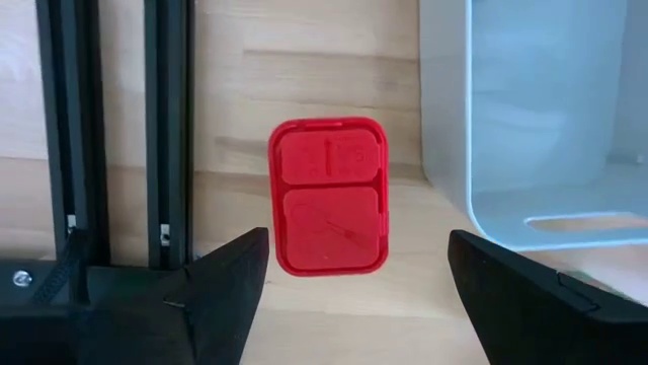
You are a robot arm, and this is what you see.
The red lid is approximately 47 millimeters in width.
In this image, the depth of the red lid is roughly 131 millimeters.
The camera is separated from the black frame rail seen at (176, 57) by 180 millimeters.
